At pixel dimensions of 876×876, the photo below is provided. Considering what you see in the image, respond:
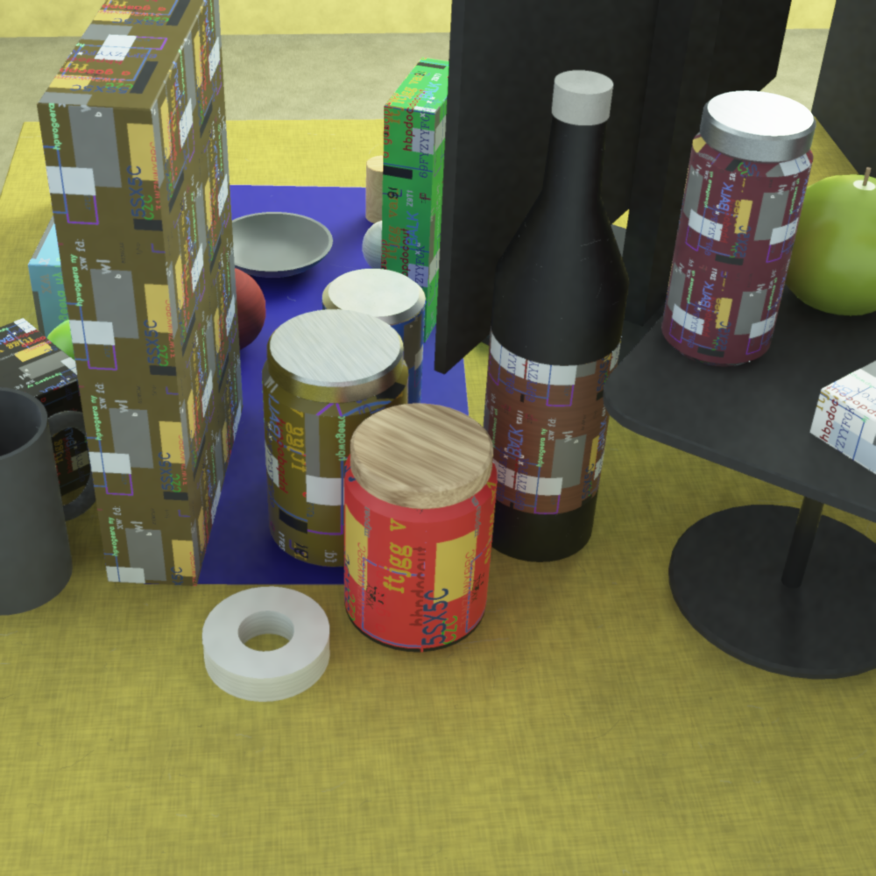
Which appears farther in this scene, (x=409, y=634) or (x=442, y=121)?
(x=442, y=121)

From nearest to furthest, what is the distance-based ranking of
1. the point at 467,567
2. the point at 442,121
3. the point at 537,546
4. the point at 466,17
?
the point at 466,17 → the point at 467,567 → the point at 537,546 → the point at 442,121

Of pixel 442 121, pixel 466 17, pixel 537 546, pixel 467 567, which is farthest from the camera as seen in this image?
pixel 442 121

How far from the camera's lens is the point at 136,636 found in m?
0.782

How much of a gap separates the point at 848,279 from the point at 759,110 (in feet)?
0.395

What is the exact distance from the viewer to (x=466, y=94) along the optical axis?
0.721 m

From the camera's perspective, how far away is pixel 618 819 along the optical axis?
695 millimetres

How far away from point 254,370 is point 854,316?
43.6 centimetres

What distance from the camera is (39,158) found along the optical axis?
1254 millimetres

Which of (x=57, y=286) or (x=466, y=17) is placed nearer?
(x=466, y=17)

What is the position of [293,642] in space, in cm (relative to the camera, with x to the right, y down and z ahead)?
(-8.1, 11.5, 75.8)

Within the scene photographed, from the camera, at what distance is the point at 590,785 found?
711 mm

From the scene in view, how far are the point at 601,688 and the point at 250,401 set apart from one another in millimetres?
348

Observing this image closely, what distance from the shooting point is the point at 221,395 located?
2.836 feet

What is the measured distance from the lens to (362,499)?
722mm

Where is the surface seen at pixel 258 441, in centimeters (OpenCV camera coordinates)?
(-12.4, 0.3, 93.0)

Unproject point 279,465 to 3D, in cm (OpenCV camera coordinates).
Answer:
(-9.3, 1.6, 79.4)

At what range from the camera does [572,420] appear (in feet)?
2.555

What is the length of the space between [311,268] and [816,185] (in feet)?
1.573

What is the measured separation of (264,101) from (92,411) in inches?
110.03

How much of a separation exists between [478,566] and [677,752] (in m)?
0.148

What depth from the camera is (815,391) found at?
0.719 m

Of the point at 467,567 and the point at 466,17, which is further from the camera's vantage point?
the point at 467,567
